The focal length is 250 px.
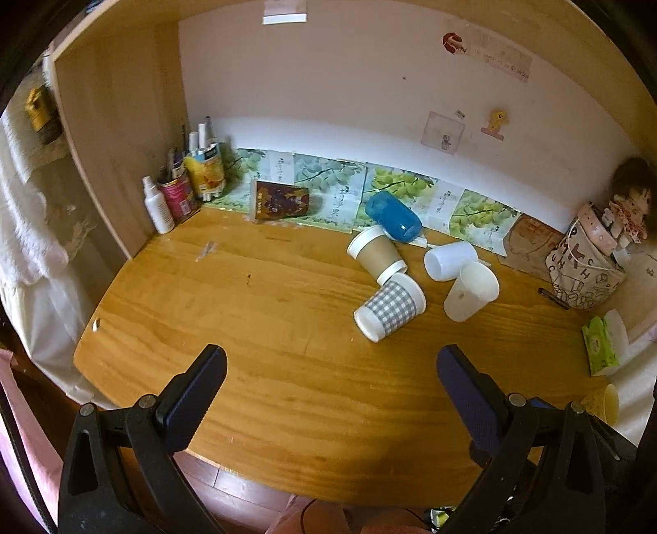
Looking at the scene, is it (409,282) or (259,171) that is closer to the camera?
(409,282)

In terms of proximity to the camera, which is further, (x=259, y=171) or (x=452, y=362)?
(x=259, y=171)

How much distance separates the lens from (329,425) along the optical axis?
0.279 metres

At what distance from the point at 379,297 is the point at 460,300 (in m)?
0.131

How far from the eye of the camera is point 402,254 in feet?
1.523

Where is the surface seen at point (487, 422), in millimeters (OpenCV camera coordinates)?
(52, 49, 61)

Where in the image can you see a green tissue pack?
(602,347)

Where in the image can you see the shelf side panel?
(111,136)

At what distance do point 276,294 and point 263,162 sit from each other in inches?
12.62

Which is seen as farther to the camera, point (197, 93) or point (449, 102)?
point (197, 93)

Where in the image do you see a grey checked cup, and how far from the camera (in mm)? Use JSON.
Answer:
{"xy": [389, 307], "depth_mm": 323}

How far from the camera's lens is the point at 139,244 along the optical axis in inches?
16.78

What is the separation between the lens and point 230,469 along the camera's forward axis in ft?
0.750

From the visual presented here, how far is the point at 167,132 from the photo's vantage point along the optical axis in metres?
0.398

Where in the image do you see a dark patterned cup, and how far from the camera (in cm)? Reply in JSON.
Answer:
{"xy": [281, 200], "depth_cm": 45.1}

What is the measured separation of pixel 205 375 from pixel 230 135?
1.823 feet

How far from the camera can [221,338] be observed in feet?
1.110

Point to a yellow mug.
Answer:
[604,405]

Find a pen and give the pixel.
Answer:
(554, 298)

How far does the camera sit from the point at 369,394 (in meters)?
0.307

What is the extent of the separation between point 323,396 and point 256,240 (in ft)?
0.989

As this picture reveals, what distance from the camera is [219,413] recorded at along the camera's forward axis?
273 mm

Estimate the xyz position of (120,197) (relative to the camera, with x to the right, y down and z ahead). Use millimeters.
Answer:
(-395, -145, 338)
